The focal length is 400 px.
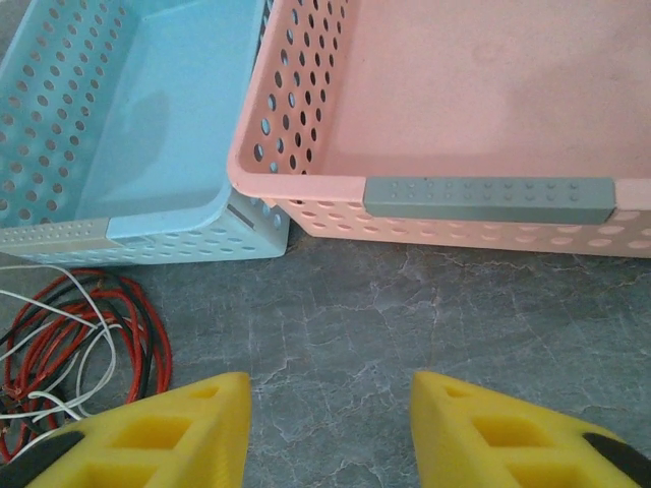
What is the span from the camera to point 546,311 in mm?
189

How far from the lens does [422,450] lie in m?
0.084

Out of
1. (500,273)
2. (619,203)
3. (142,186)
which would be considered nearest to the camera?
(619,203)

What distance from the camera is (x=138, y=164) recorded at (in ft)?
1.043

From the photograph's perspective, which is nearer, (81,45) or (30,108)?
(30,108)

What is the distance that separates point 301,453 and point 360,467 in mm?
31

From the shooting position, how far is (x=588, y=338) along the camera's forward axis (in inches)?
7.09

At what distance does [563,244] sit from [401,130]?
4.61 inches

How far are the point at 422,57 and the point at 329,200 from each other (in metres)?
0.168

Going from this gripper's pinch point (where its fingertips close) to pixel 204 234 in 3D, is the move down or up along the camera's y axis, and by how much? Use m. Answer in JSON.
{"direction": "up", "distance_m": 0.038}

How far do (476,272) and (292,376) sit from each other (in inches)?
4.45

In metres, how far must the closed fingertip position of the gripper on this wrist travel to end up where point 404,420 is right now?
0.116

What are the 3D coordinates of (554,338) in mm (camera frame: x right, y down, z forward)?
(105, 45, 184)

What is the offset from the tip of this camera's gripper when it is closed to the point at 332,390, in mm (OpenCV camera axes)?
(1, 43, 114)

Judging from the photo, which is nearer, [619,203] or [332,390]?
[619,203]

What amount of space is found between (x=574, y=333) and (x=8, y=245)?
11.51 inches

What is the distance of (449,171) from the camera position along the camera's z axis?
0.230 metres

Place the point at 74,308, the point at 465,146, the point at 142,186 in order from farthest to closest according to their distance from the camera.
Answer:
the point at 142,186 → the point at 74,308 → the point at 465,146

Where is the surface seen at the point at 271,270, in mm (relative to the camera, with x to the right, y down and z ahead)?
(-36, 19, 245)

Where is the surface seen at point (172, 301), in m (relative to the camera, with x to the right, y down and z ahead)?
(-0.103, 0.040, 0.261)

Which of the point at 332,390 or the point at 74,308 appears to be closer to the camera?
the point at 332,390

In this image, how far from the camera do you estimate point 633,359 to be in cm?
17.2

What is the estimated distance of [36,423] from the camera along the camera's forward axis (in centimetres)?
24.5

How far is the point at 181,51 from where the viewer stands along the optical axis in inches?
14.04

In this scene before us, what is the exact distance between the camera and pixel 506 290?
199mm

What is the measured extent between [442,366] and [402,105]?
0.162m

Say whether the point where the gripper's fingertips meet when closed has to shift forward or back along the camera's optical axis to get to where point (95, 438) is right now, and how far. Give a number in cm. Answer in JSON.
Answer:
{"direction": "back", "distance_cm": 3.1}
